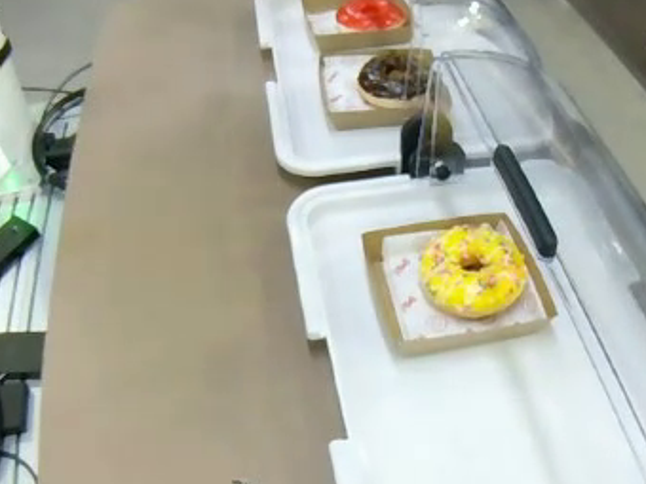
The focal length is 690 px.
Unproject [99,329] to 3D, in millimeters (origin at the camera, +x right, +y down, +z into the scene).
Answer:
(-208, 76, 616)

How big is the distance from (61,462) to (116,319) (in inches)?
5.79

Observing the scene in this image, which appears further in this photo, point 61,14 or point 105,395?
point 61,14

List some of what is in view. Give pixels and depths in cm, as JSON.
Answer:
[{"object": "yellow donut", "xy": [472, 272], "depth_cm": 58.6}]

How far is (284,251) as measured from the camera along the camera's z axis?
66.4 cm

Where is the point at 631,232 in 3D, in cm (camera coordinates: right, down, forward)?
(19.7, -0.9, 41.5)

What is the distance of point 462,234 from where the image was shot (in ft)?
2.010

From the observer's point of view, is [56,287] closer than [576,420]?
No

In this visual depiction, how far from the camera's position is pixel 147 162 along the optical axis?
0.780 metres

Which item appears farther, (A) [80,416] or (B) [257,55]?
(B) [257,55]

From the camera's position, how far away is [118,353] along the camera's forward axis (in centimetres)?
59.4

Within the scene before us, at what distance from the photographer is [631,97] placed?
2.336 meters

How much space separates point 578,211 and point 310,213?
304mm

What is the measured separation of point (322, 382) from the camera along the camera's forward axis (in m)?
0.559

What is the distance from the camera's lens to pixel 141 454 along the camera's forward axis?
0.522m

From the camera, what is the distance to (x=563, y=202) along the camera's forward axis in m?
0.420

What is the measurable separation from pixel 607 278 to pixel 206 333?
0.354 m

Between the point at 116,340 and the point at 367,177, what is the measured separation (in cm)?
30.5
